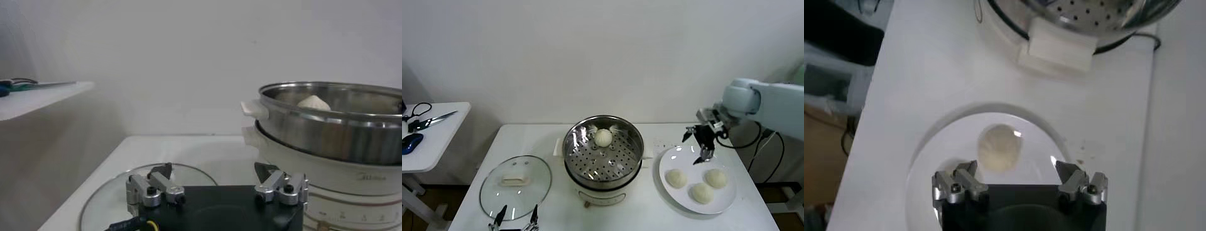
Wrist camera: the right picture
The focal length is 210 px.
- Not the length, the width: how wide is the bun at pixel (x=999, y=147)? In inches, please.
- approx. 3.3in
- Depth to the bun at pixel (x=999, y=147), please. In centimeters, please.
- approx. 39.5cm
